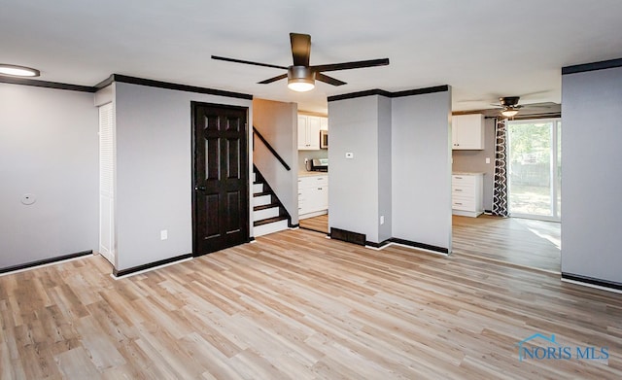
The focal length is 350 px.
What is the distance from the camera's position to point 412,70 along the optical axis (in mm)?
3852

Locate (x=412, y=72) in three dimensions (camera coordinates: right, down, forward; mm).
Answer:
(1154, -1337, 3945)

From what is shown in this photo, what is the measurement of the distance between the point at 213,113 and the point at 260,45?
2.25 meters

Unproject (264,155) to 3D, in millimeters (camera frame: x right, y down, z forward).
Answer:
(-902, -684, 6781)

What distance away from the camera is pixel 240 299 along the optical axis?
11.3ft

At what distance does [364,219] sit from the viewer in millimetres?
5285

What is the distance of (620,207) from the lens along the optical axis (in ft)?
11.5

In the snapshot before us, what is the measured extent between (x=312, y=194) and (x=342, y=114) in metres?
2.45

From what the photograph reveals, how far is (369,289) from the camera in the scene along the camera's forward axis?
12.1 ft

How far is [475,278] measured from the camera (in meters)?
3.97

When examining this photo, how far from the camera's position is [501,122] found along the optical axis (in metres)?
7.46

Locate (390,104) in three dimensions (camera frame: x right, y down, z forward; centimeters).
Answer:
(120, -130, 527)

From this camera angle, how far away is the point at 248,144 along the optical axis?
17.9 ft

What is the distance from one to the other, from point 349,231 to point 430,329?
2722 millimetres

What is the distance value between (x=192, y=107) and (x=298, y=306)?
3019 millimetres

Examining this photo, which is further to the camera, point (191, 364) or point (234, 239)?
point (234, 239)

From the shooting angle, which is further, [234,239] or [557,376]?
[234,239]

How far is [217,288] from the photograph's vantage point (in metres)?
3.76

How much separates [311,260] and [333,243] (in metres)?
0.92

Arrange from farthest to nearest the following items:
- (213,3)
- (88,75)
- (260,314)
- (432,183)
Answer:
(432,183), (88,75), (260,314), (213,3)

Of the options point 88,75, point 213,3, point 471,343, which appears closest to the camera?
point 213,3

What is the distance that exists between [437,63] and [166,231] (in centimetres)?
380
